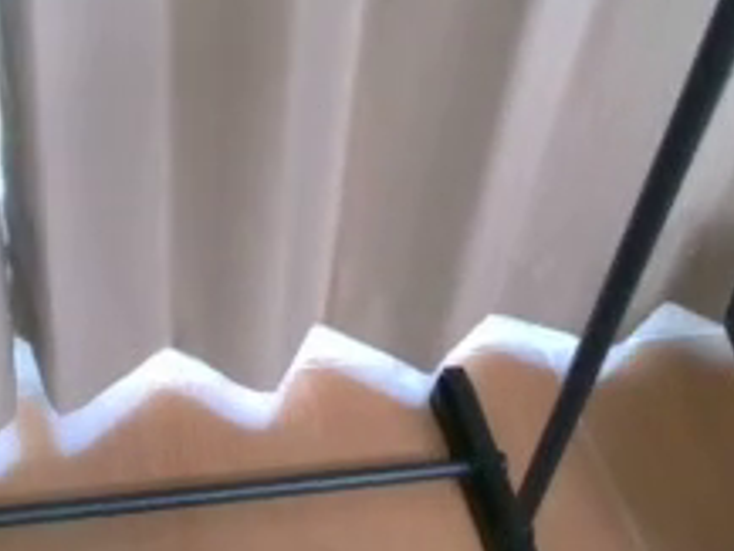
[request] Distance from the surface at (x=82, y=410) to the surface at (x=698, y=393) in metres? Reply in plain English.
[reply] That's roughly 0.661 m.
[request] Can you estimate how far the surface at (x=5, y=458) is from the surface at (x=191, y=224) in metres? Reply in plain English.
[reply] It's about 0.299 m.
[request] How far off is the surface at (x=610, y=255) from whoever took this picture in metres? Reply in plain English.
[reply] About 1.135 m from the camera.
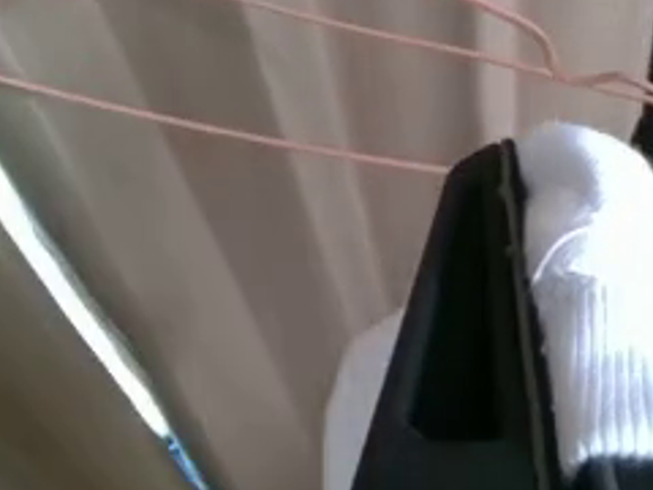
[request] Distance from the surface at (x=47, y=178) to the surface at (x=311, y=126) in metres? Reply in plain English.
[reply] That's roughly 0.229 m.
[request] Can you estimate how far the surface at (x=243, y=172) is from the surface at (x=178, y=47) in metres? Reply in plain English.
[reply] It's about 0.145 m.
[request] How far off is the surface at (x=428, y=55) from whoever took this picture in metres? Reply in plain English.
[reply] About 0.797 m from the camera.
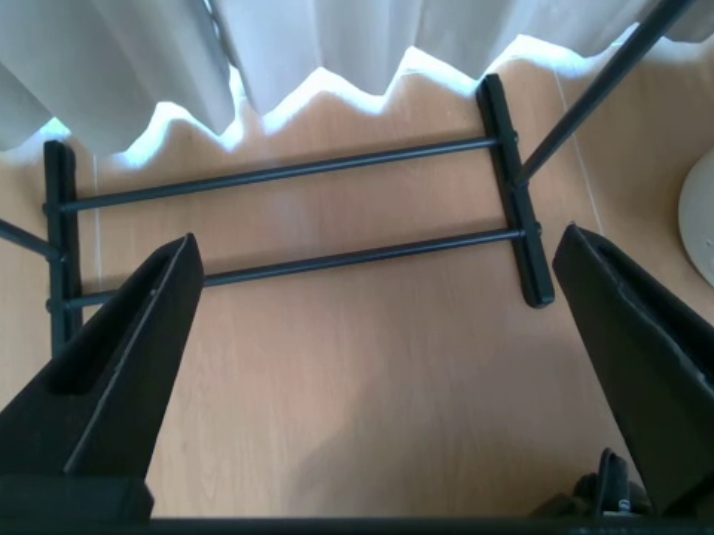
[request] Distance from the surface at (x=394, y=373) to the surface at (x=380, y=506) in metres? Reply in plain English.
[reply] That's roughly 0.192 m.
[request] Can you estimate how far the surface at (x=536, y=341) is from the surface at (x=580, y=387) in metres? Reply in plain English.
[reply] It's about 0.095 m.
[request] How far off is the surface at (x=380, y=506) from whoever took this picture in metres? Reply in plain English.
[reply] About 0.709 m from the camera.
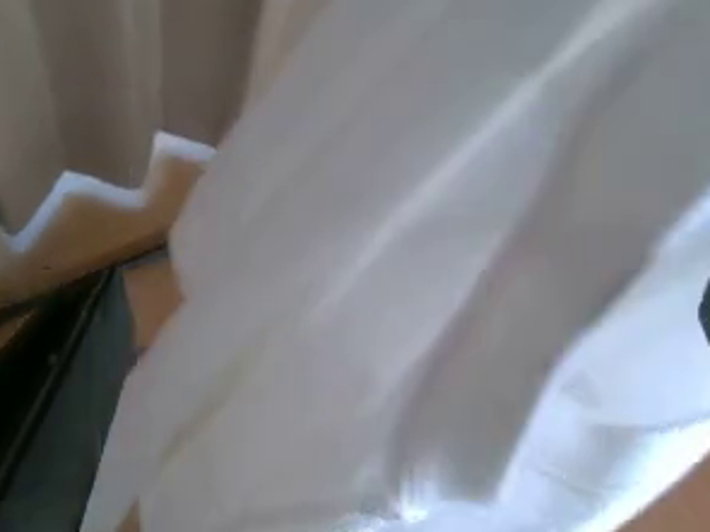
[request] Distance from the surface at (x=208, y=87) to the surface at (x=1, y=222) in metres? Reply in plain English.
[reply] That's roughly 0.359 m.
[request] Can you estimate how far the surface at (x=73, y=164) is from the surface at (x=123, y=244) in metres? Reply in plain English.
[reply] It's about 0.143 m.
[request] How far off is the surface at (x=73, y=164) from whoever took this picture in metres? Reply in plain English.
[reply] About 1.215 m from the camera.
